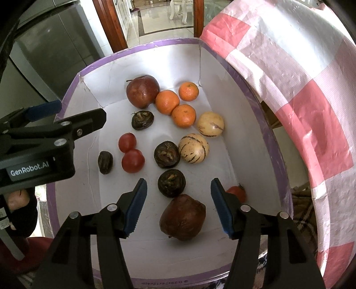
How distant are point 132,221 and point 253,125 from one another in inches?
5.94

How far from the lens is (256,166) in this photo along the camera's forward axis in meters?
0.146

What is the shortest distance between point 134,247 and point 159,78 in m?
0.332

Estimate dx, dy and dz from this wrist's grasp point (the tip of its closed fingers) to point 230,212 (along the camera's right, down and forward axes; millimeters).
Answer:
(30, 2, -59)

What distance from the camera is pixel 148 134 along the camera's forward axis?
253 millimetres

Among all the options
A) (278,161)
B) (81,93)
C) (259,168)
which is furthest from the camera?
(81,93)

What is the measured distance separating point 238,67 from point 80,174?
0.843ft

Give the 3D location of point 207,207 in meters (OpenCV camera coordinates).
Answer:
(0.048, 0.096, 0.200)

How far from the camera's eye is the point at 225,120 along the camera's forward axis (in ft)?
0.707

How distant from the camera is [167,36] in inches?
50.83

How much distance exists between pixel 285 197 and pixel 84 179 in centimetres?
27.9

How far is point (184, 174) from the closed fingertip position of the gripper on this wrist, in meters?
0.094

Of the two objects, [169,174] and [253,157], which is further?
[169,174]

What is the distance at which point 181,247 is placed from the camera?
17.9 cm

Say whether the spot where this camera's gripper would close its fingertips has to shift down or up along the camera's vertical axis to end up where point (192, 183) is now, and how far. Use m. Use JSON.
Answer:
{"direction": "down", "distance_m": 0.022}

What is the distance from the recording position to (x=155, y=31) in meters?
1.408

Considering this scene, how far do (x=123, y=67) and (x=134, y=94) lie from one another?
0.068 metres

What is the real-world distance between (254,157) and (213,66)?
16.2 centimetres

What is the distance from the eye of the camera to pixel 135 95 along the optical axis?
229 mm

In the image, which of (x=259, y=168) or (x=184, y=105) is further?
(x=184, y=105)

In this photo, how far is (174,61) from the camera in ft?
0.773

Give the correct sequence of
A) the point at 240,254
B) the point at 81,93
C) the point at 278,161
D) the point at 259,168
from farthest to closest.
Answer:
1. the point at 81,93
2. the point at 259,168
3. the point at 278,161
4. the point at 240,254

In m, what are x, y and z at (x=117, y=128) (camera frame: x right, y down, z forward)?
(-0.124, -0.039, 0.265)

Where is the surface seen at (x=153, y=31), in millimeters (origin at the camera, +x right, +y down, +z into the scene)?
(-351, -1655, 1410)

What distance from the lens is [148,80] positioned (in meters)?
0.228

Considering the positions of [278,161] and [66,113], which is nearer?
[278,161]

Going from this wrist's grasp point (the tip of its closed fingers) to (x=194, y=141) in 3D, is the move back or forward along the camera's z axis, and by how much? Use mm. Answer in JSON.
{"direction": "forward", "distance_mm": 71}
